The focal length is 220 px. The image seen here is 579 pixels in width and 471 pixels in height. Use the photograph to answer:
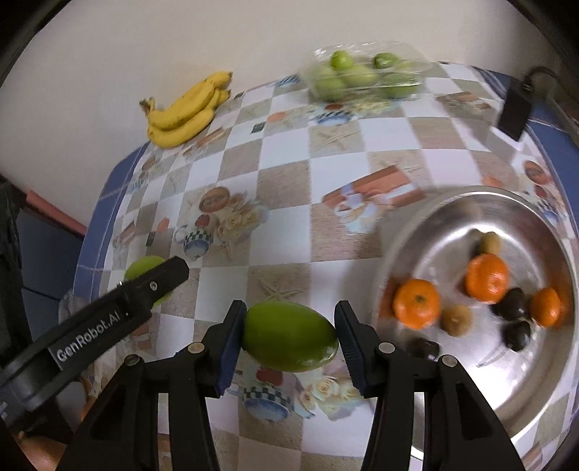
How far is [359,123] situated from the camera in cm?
23.6

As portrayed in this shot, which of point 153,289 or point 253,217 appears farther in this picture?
point 253,217

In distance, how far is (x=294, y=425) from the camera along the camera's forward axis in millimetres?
151

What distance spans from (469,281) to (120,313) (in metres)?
0.215

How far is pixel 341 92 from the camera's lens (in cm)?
24.3

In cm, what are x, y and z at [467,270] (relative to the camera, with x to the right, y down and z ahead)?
(15.3, 1.9, 14.4)

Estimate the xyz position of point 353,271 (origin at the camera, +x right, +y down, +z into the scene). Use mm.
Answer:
(56, 19, 184)

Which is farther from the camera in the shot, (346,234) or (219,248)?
(219,248)

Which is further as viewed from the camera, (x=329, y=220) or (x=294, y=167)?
(x=294, y=167)

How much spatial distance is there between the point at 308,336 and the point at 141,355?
28.1 centimetres

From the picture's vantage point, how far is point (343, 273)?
0.186m

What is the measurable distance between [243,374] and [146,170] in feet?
1.505

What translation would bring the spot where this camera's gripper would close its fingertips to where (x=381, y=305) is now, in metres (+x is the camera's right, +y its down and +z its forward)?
(0.064, 0.003, 0.013)

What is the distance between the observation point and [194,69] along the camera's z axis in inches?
12.33

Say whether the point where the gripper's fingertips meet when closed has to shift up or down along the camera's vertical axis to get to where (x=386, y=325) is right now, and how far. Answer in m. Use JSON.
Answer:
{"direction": "down", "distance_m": 0.019}

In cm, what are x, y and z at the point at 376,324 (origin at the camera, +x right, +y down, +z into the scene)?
(6.0, 5.1, 13.6)

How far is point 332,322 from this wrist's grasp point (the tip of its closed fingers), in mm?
65

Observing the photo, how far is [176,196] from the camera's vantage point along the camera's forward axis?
1.022 feet

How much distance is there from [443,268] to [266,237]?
0.171 meters

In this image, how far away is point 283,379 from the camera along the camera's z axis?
0.556 feet

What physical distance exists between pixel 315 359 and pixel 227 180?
251mm

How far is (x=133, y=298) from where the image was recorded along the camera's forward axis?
0.237ft

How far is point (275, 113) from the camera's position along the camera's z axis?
29.8 centimetres

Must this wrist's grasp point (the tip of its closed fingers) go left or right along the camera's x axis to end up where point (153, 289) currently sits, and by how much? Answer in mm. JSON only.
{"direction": "left", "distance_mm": 75}

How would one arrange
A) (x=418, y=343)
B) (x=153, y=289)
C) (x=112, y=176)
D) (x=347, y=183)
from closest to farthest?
1. (x=153, y=289)
2. (x=418, y=343)
3. (x=347, y=183)
4. (x=112, y=176)

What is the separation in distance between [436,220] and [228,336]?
16.8 cm

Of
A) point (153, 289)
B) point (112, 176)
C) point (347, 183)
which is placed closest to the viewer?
point (153, 289)
